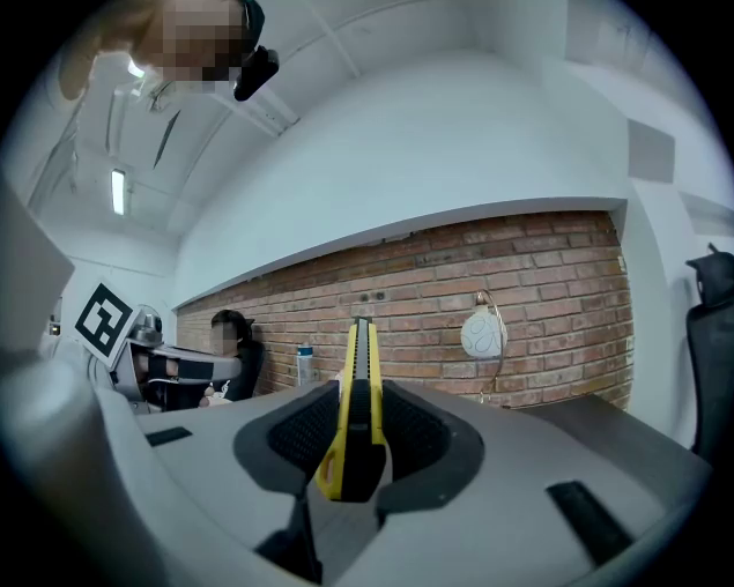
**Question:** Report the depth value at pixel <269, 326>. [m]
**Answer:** Roughly 0.970 m

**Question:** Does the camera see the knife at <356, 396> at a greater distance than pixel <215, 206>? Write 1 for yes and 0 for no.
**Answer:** 0

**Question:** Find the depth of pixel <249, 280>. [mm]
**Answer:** Roughly 1147 mm

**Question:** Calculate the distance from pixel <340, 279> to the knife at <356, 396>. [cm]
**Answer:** Roughly 71.0 cm

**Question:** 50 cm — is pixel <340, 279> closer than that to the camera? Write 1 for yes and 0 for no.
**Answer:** 0

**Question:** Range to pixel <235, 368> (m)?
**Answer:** Roughly 0.170 m

